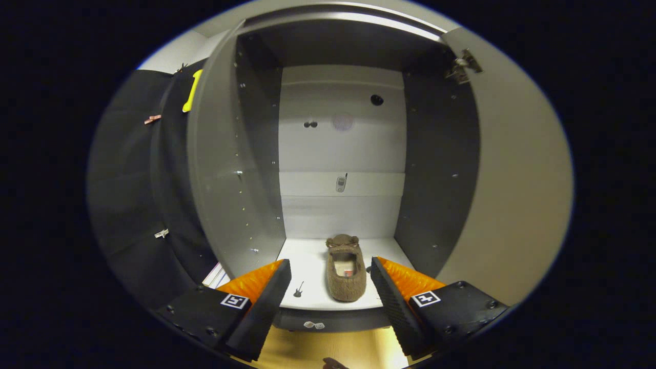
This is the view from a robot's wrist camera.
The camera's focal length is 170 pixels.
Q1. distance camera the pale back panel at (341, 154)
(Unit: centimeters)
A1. 40.4 cm or so.

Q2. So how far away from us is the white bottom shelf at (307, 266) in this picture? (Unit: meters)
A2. Estimated at 0.349 m.

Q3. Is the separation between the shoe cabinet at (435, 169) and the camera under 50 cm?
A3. yes

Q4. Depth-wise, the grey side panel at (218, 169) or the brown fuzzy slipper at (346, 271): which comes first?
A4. The closer one is the grey side panel.

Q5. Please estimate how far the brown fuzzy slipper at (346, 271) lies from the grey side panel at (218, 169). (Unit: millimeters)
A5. I'd say 322 mm.

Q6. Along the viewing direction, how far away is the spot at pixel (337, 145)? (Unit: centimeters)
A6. The camera is 39.8 cm from the spot at pixel (337, 145).

